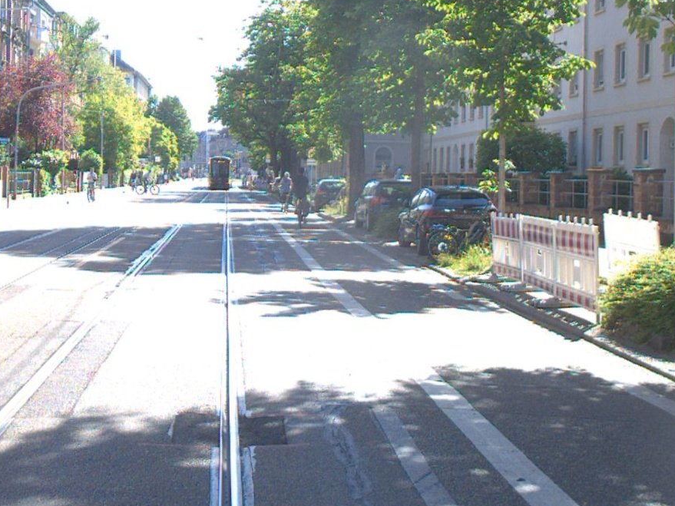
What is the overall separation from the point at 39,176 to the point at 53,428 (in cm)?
6529

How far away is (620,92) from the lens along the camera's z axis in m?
48.7

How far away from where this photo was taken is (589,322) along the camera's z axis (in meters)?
14.6

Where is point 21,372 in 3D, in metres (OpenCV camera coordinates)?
(-2.45, 0.89, 9.52)

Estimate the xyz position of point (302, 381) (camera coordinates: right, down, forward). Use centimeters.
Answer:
(-26, 91, 933)

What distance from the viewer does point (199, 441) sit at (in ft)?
23.7

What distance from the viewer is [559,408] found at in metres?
9.05

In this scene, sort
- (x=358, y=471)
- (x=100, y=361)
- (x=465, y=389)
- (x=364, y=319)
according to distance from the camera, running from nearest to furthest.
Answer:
(x=358, y=471) → (x=465, y=389) → (x=100, y=361) → (x=364, y=319)

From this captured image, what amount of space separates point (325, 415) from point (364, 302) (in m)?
7.67

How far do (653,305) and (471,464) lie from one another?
21.6 feet

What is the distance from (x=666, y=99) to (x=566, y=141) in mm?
10172

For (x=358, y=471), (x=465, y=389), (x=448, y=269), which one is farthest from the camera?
(x=448, y=269)

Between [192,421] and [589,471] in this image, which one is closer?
[589,471]

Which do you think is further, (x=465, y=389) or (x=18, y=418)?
(x=465, y=389)

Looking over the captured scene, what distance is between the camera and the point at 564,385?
1008cm

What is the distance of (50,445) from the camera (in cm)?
696

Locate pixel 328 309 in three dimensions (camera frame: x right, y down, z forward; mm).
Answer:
(-112, 632, 14603)

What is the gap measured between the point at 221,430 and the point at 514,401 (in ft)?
7.93

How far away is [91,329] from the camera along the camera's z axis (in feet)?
40.0

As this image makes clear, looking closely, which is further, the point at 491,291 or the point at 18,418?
the point at 491,291

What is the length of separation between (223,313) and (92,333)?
2173mm

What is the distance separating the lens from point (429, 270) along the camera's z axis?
22423 mm

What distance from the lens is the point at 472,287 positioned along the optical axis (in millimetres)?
19486
